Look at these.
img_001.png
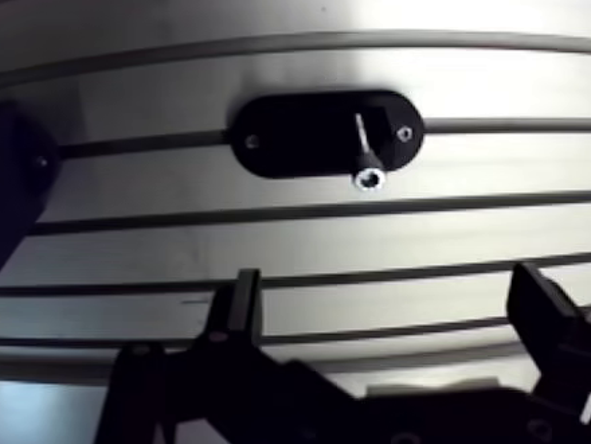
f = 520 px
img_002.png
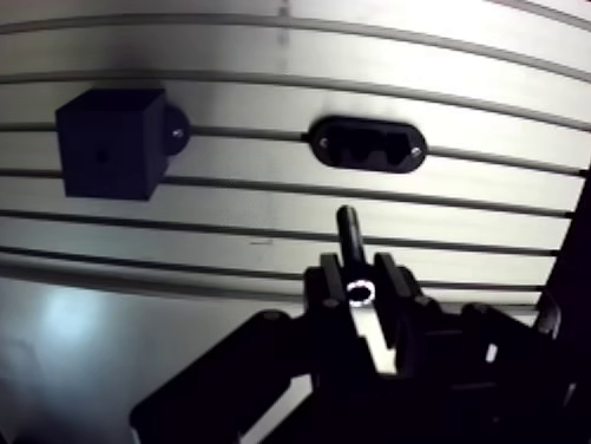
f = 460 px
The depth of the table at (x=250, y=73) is 36.9 centimetres.
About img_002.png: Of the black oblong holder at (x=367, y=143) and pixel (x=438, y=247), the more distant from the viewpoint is pixel (x=438, y=247).
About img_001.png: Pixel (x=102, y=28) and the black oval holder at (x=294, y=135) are 11.9 centimetres apart.
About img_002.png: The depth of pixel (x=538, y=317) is 49.1 centimetres.
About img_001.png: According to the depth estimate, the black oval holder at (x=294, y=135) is 26.7 centimetres from the camera.
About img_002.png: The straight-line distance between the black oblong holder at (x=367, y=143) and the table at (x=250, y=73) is 11.5 centimetres.
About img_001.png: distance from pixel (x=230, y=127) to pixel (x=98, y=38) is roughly 8.8 centimetres
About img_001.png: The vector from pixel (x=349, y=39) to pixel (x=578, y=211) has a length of 19.0 centimetres.
